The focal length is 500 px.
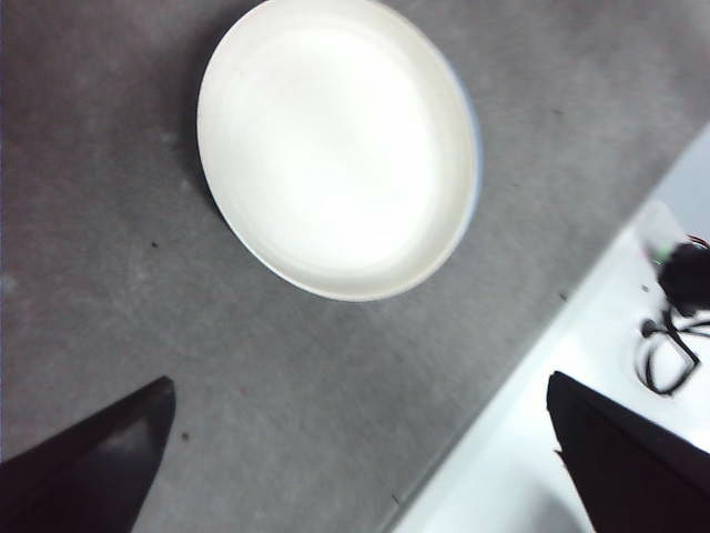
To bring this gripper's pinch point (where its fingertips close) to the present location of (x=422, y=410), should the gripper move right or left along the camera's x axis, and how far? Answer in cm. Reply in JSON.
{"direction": "right", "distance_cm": 4.3}

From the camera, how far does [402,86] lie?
0.383 m

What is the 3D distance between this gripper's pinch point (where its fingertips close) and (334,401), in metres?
0.242

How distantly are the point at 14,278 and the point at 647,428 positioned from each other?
1.037ft

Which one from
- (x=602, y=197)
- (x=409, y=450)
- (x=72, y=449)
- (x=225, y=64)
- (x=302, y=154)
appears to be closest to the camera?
(x=72, y=449)

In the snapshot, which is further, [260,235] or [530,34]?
[530,34]

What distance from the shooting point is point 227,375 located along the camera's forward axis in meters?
0.327

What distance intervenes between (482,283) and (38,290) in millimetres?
307

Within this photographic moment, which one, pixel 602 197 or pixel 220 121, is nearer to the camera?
pixel 220 121

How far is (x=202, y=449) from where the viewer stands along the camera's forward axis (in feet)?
1.050

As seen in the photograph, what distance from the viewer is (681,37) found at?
1.684ft

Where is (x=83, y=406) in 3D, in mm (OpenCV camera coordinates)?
(-164, 82, 297)

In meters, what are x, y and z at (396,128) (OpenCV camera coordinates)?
(0.025, -0.105, 0.381)

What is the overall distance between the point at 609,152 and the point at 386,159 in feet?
0.756

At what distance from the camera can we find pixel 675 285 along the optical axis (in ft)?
1.524

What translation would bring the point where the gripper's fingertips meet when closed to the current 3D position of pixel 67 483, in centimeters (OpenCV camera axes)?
(-5.0, 0.6, -3.9)

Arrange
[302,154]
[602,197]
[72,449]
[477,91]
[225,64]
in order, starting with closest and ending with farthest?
[72,449], [225,64], [302,154], [477,91], [602,197]

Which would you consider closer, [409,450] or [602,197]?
[409,450]

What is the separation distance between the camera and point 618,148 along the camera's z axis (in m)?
0.473

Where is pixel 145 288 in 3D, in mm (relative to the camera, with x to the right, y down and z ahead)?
(-134, 13, 311)

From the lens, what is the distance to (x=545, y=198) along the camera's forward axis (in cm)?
43.8

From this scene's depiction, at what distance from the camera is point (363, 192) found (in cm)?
36.7

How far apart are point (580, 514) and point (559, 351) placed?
0.139 meters

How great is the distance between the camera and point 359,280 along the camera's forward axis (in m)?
0.353

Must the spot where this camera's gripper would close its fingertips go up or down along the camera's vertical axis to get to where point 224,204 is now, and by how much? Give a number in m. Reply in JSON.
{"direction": "up", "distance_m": 0.069}

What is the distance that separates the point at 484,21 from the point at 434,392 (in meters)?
0.307

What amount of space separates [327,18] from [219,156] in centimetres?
12.9
